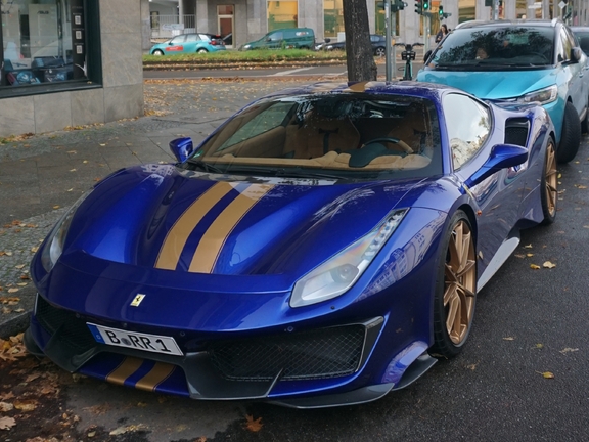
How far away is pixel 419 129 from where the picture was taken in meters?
4.85

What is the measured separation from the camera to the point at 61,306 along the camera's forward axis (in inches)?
144

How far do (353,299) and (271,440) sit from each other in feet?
2.23

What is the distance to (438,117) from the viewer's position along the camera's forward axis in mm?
4925

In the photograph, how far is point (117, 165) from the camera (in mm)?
9865

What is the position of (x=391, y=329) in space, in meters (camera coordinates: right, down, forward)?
(0.41, 0.46, 3.51)

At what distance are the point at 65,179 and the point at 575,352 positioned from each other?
6208 mm

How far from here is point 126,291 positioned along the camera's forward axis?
140 inches

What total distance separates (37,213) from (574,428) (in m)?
5.38

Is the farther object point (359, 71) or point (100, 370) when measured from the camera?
point (359, 71)

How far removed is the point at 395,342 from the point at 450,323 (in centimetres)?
69

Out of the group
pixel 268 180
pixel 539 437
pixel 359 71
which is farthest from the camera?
pixel 359 71

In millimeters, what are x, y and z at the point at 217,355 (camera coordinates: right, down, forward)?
(-318, 554, 3437)

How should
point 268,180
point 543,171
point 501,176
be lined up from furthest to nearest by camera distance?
point 543,171 → point 501,176 → point 268,180

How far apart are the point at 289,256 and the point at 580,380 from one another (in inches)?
61.5

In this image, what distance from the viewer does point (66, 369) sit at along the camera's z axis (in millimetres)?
3648

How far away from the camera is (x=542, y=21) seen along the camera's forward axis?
1108 centimetres

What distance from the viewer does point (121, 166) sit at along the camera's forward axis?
9.80 m

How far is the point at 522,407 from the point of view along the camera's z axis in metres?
3.70

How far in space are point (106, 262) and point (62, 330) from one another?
0.38 metres

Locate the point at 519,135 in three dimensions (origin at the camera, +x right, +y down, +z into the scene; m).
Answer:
(1.70, -0.64, 6.29)

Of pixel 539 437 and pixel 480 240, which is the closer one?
pixel 539 437

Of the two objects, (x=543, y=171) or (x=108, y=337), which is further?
(x=543, y=171)
